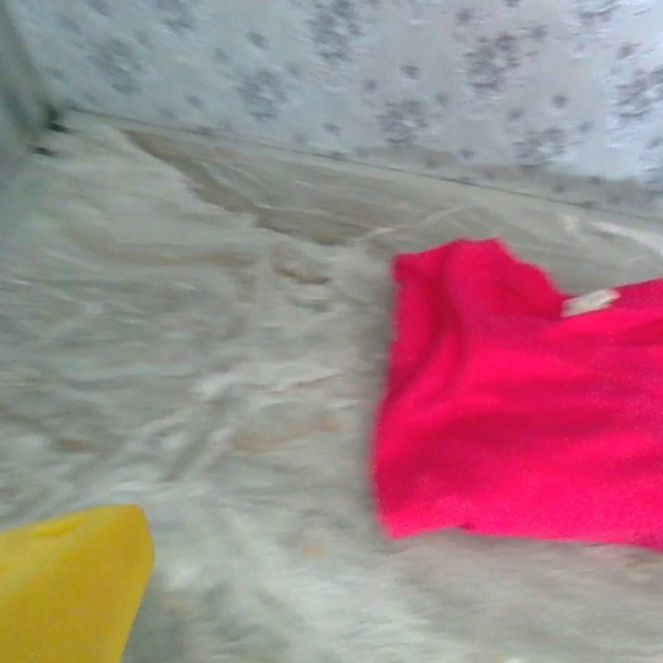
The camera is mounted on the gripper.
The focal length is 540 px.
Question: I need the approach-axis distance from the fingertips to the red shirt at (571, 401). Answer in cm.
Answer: Looks like 19.2 cm.

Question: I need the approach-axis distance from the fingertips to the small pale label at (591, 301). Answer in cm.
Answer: Looks like 25.6 cm.

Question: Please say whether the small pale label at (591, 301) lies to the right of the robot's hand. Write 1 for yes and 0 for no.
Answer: 1

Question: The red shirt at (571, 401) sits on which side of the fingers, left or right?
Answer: It's right for the red shirt at (571, 401).

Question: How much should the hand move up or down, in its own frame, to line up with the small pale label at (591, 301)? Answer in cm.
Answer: Move 6.1 cm down.

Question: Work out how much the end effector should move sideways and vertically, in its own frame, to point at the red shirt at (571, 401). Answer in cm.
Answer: It's 8.7 cm right and 9.6 cm down in the gripper's frame.

